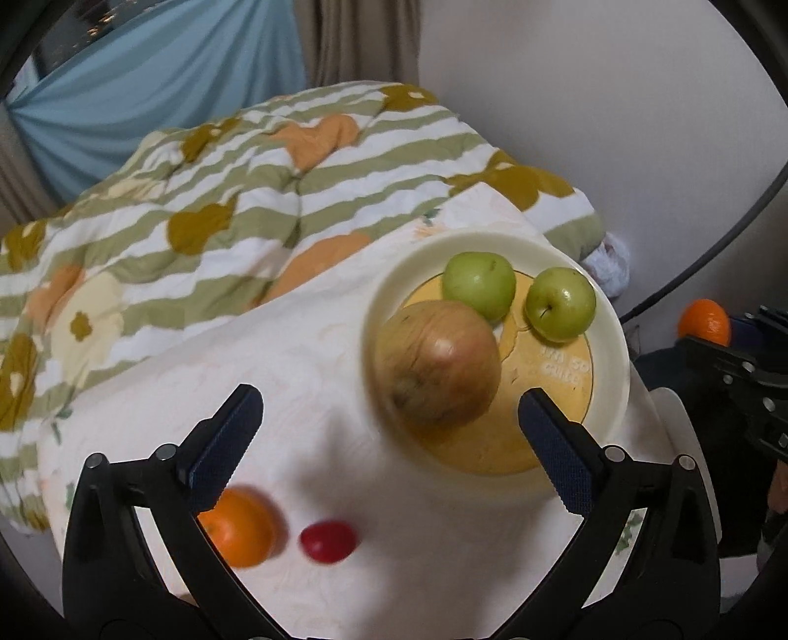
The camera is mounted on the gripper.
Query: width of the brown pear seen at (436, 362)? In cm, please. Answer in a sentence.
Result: Side to side, the width of the brown pear seen at (436, 362) is about 6.9 cm.
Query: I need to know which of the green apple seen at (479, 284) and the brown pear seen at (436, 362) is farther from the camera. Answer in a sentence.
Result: Of the green apple seen at (479, 284) and the brown pear seen at (436, 362), the one farther from the camera is the green apple.
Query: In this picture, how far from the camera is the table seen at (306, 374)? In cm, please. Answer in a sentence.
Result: Seen from the camera, the table seen at (306, 374) lies at a depth of 20.6 cm.
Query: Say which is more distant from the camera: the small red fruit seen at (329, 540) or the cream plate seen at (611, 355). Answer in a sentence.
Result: When the small red fruit seen at (329, 540) and the cream plate seen at (611, 355) are compared by camera distance, the farther is the cream plate.
